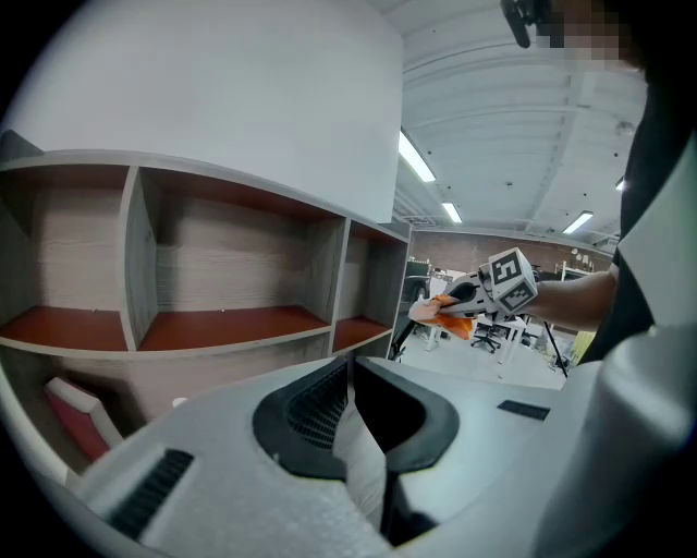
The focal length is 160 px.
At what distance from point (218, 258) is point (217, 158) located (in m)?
0.19

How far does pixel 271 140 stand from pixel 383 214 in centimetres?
42.7

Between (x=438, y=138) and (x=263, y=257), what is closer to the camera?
(x=263, y=257)

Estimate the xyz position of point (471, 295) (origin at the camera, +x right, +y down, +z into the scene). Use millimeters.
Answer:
(265, 43, 304)

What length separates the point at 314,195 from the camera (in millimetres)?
369

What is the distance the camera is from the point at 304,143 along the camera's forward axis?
1.045 ft

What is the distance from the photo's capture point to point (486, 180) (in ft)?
7.01

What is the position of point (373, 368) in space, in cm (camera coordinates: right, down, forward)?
(1.5, 5.5, 8.9)

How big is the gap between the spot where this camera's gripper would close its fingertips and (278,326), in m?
0.21

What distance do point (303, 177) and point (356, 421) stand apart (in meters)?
0.69

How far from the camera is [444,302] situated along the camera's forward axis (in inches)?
12.58

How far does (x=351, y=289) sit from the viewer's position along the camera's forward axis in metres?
0.53

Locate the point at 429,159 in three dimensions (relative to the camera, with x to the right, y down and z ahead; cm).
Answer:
(130.3, -184.2, 213.7)

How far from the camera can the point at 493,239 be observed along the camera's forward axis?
3676 millimetres

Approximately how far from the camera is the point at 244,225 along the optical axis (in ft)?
0.93

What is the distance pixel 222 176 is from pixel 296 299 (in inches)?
11.84

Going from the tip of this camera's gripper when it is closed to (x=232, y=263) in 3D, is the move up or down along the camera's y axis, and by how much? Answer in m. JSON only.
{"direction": "up", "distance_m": 0.078}

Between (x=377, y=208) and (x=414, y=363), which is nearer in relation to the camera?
(x=377, y=208)

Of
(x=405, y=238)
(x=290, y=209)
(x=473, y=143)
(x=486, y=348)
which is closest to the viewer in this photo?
(x=290, y=209)

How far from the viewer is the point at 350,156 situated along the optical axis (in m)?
0.42

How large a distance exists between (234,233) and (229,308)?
149 mm

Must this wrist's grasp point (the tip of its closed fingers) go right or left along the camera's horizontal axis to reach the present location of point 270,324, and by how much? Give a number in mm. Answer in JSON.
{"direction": "left", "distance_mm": 144}

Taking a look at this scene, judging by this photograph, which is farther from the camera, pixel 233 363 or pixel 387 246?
pixel 387 246

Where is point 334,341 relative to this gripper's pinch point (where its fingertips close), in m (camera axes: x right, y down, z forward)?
(-0.038, 0.103, 0.264)

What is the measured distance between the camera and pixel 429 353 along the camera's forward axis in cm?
225.9

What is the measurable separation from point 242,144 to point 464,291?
0.55 m

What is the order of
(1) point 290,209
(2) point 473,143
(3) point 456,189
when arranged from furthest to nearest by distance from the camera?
(3) point 456,189 > (2) point 473,143 > (1) point 290,209
